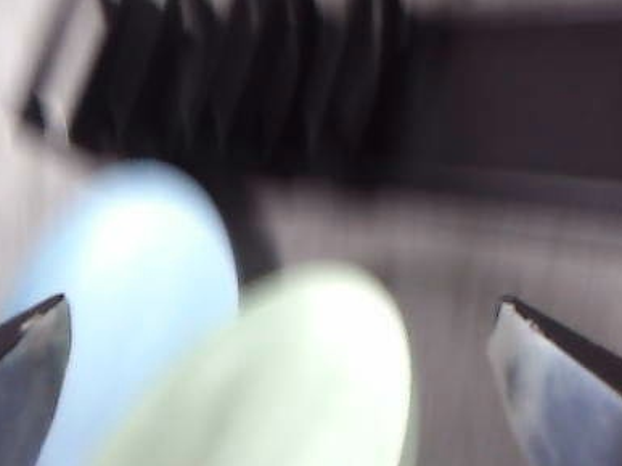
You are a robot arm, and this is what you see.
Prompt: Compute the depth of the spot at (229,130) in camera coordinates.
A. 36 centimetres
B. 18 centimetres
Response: A

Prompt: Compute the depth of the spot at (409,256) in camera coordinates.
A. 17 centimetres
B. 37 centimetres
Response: B

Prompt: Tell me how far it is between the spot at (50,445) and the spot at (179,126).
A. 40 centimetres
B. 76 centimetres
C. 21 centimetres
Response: C

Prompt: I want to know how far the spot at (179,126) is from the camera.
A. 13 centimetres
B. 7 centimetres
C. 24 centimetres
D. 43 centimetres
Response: D

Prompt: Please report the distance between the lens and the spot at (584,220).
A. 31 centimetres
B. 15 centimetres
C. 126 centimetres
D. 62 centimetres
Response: A

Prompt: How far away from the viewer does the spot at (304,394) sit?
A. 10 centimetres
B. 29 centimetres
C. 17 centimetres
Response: B

